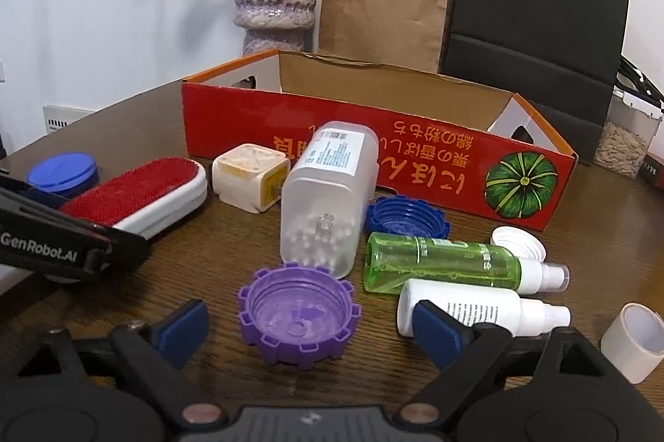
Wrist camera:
### The purple lid at 299,315 less wide than 9 centimeters? Answer yes or no.
yes

### Give me the depth of the purple lid at 299,315.
roughly 17.7 centimeters

